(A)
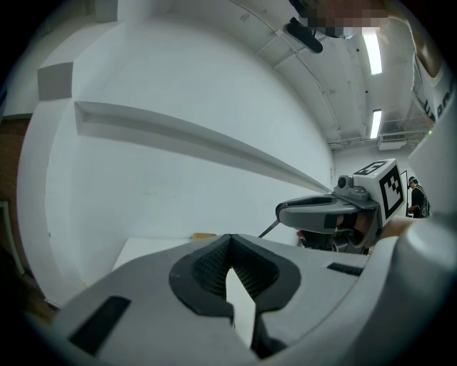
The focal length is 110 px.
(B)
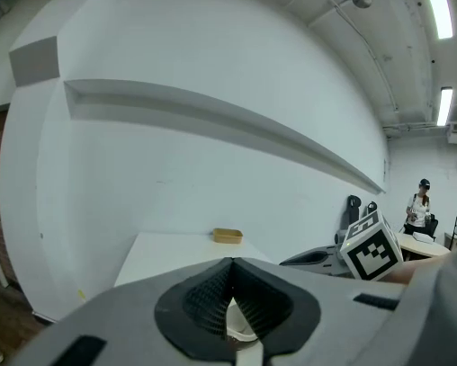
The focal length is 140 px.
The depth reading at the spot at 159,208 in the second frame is 27.1 inches.
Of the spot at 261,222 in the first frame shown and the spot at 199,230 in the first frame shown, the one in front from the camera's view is the spot at 199,230 in the first frame shown.
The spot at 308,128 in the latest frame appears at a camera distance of 35.0 inches.
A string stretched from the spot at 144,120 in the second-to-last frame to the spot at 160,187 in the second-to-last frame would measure 17.7 inches.
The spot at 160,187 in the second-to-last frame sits 24.3 inches from the camera.
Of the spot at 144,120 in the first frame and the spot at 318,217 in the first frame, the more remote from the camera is the spot at 144,120 in the first frame.
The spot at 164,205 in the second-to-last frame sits 24.5 inches from the camera.
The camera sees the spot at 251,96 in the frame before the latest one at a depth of 33.8 inches.
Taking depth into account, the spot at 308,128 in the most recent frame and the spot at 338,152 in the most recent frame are 19.5 inches apart.
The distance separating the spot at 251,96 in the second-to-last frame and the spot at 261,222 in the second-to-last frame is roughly 50.1 inches.
